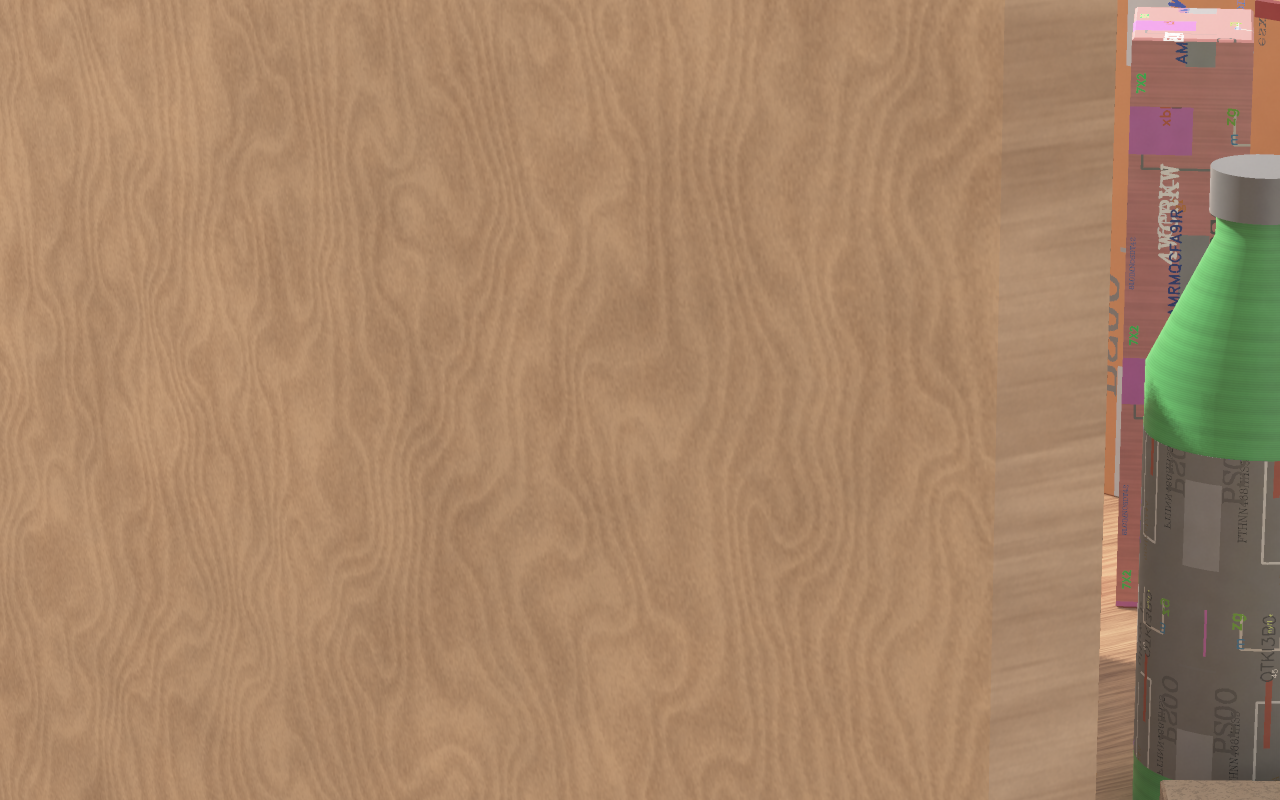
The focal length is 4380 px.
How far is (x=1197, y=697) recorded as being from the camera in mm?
1230

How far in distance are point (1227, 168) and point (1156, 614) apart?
0.128 metres

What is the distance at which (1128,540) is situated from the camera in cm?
142.5

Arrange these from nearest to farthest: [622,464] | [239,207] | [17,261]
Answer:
[622,464] → [239,207] → [17,261]

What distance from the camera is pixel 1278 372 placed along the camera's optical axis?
120.1 centimetres

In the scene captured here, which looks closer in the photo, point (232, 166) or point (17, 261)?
point (232, 166)

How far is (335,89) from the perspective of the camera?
813mm

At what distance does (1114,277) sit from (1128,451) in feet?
0.412

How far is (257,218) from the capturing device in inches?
33.52

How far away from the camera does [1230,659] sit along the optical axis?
122.3 cm

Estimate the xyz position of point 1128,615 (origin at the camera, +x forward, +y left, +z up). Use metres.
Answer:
(1.425, -0.159, -0.070)

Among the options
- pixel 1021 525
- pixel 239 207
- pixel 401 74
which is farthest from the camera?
pixel 239 207

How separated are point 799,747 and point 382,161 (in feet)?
0.517

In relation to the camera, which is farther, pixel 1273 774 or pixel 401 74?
pixel 1273 774

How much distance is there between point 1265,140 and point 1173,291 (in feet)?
0.312

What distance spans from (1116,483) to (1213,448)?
0.337m

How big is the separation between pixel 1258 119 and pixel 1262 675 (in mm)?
302

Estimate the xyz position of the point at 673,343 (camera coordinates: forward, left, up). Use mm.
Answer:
(719, -5, 9)

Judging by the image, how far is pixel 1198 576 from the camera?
122.1 centimetres

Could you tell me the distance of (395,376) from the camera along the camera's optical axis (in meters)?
0.809

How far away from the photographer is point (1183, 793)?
1208 mm

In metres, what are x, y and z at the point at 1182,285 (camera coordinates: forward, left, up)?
(1.399, -0.173, 0.037)

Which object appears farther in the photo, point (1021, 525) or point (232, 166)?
point (232, 166)
